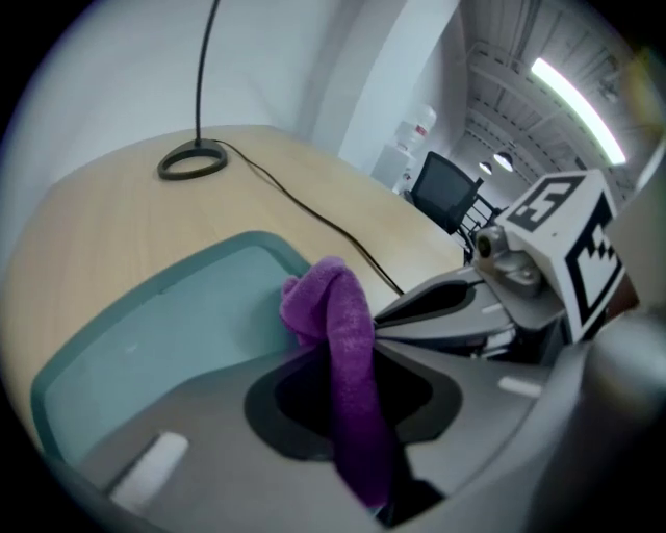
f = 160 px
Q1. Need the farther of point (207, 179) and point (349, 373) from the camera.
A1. point (207, 179)

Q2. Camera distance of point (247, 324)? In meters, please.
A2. about 0.109 metres

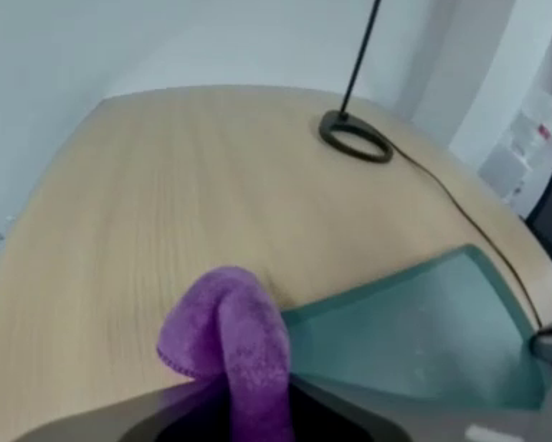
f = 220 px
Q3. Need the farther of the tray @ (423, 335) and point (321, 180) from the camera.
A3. point (321, 180)

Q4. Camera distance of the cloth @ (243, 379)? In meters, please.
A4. about 0.076 metres

